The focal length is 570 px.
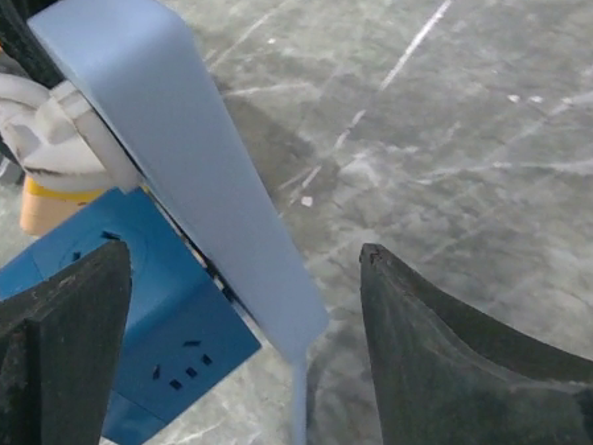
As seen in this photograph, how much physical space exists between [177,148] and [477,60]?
215 millimetres

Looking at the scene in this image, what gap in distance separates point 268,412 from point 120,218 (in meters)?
0.161

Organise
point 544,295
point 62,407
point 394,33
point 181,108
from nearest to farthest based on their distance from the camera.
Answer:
point 62,407 < point 181,108 < point 544,295 < point 394,33

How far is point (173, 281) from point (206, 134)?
0.166ft

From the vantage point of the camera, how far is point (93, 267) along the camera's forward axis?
12.1 centimetres

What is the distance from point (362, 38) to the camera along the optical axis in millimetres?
347

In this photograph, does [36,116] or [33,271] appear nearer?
[36,116]

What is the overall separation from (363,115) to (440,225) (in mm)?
83

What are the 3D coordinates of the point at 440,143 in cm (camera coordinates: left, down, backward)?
(-7.4, -4.1, -29.8)

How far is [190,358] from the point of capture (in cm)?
18.7

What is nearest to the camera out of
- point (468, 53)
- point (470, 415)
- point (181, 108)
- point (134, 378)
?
point (470, 415)

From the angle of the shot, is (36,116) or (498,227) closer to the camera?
(36,116)

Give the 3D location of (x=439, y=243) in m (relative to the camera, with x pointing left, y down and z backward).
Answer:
(-0.068, 0.010, -0.283)

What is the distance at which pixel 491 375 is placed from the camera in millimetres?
69

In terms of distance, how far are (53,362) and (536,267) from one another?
0.714ft

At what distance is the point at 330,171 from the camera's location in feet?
1.083

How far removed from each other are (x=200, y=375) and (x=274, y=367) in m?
0.119

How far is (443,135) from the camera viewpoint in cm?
29.9

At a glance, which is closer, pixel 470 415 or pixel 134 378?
pixel 470 415

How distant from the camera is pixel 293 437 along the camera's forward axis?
0.292 meters

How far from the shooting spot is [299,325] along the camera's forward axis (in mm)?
214

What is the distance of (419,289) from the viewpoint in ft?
0.366

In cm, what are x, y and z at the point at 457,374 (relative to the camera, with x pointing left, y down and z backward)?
(-2.0, 1.9, -7.6)
